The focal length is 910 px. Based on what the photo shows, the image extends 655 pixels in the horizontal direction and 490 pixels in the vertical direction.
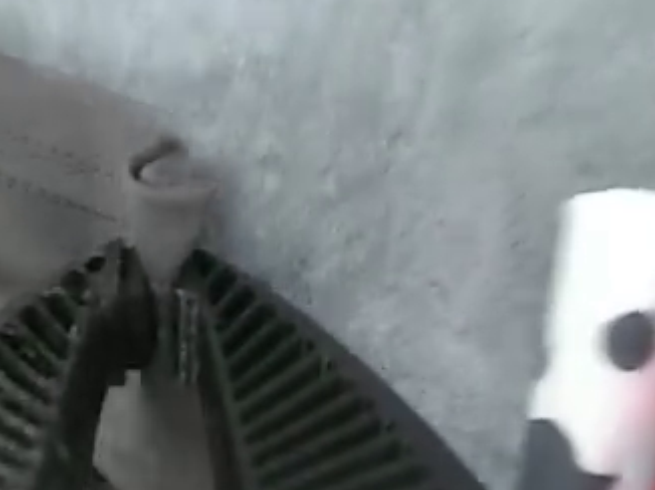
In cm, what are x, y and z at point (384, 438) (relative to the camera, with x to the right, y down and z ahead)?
(0.6, 1.9, 9.7)

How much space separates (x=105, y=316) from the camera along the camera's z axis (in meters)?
0.12

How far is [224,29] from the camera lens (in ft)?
0.48

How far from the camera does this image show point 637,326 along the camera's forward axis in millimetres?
147

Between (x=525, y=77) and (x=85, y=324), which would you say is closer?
(x=85, y=324)

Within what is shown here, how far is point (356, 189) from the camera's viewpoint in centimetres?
15.5

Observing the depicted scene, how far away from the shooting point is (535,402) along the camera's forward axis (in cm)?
15.7

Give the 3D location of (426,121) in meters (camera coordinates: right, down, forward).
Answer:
(0.017, -0.021, 0.154)

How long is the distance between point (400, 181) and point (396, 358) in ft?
0.10

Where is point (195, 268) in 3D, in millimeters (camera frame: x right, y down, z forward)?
(-19, 3, 129)

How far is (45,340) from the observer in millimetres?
109

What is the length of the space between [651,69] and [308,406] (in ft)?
0.29

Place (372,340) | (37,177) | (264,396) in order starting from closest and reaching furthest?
(264,396) < (37,177) < (372,340)

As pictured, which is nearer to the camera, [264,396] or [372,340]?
[264,396]

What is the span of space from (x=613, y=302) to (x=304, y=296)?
4.8cm

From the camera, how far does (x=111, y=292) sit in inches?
4.68

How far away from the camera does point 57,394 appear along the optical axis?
0.324ft

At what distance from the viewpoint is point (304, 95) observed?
0.15 m

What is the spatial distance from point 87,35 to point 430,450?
8.8 centimetres

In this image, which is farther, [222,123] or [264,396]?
[222,123]

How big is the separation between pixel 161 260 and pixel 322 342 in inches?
1.26

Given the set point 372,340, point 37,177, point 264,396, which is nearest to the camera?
point 264,396
